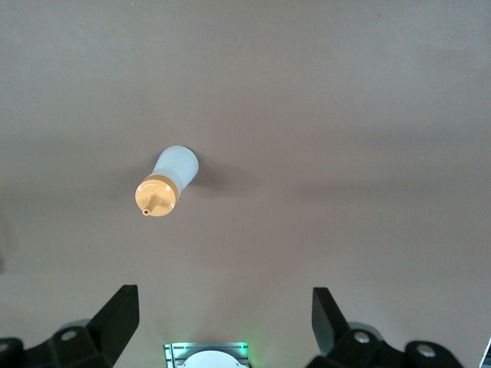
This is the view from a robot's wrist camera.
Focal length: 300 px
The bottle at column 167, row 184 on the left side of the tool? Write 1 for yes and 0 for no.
1
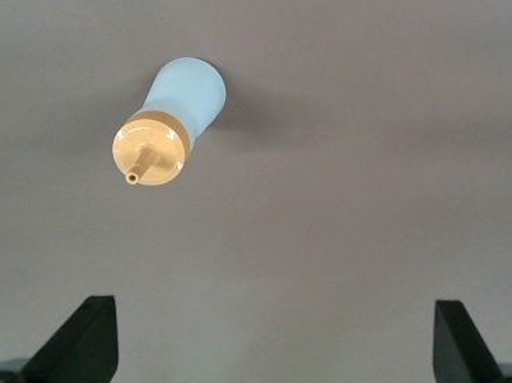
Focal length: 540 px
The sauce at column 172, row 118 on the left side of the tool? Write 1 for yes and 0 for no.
1
